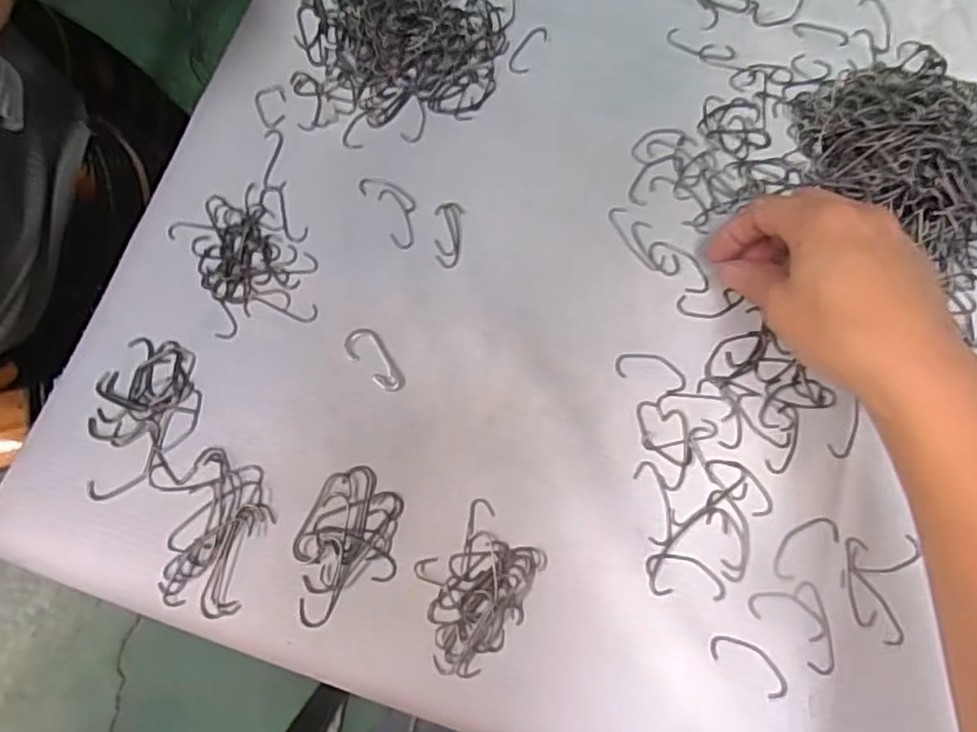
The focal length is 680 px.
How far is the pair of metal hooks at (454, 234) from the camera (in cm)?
36.7
